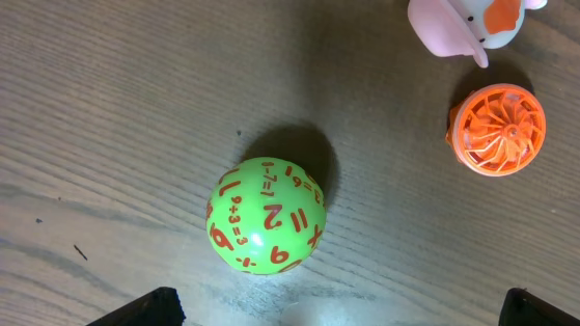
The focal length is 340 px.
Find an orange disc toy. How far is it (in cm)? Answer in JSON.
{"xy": [496, 131], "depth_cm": 18.6}
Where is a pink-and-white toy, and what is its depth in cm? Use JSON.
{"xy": [462, 26], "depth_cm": 16.1}
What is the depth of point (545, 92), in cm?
20.6
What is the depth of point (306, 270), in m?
0.24
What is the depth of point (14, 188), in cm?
22.8
